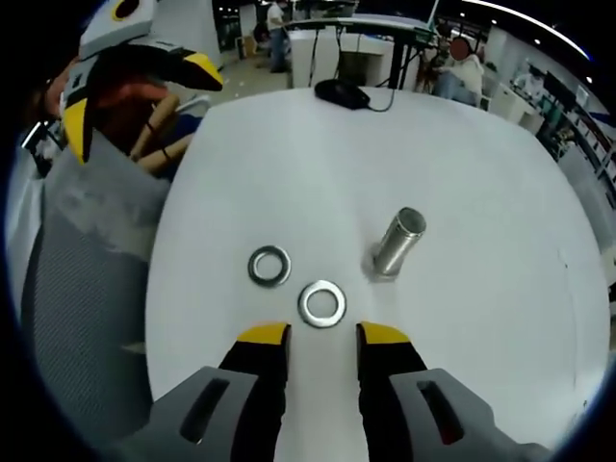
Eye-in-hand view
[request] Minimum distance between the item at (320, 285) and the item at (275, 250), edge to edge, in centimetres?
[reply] 1.7 centimetres
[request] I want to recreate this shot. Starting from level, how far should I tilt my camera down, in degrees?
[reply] 59 degrees
